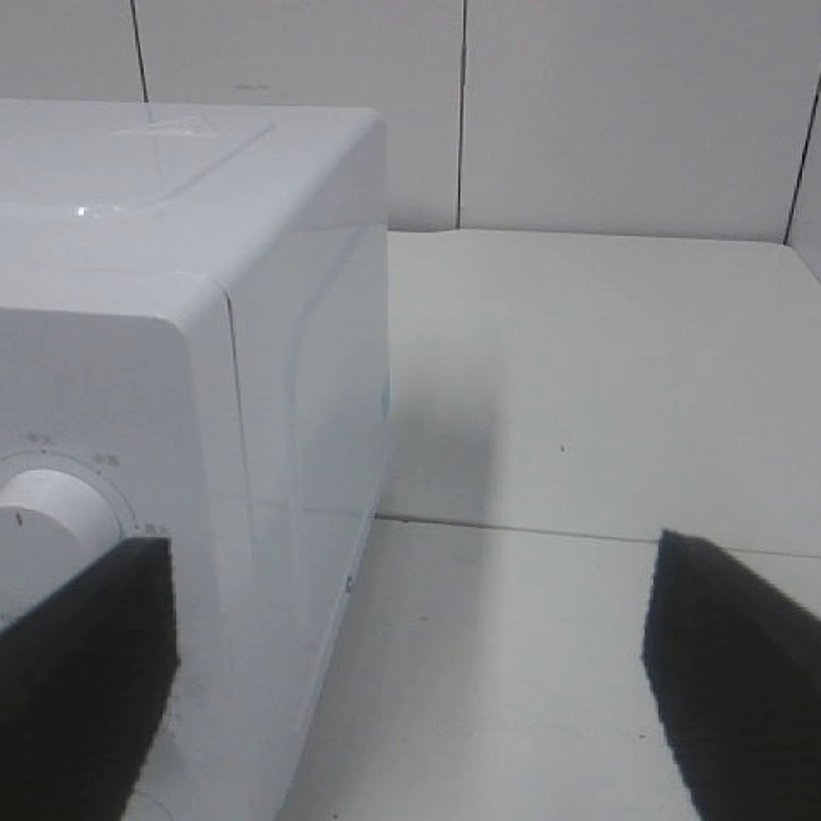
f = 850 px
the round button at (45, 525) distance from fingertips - 153 mm
